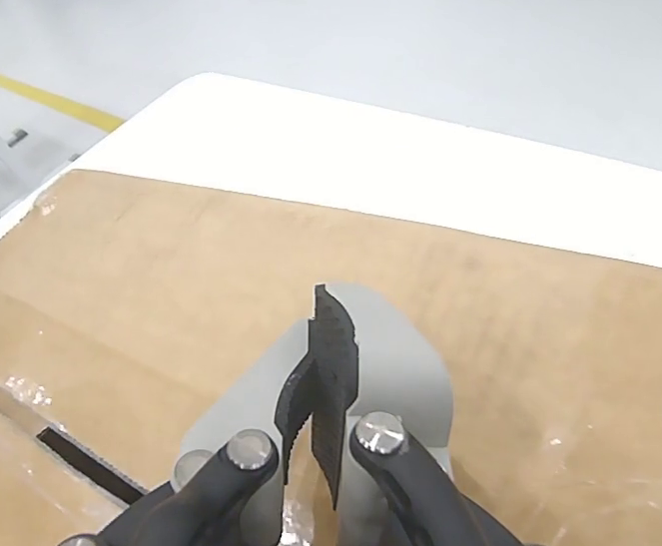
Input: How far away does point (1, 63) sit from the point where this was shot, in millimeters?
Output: about 3409 mm
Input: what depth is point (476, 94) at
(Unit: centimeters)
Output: about 160 cm
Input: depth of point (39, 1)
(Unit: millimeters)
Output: about 4261 mm
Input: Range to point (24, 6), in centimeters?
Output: about 434 cm
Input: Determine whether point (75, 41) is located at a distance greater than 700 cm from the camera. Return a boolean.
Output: false
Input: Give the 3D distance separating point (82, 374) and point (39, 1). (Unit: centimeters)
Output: about 537 cm
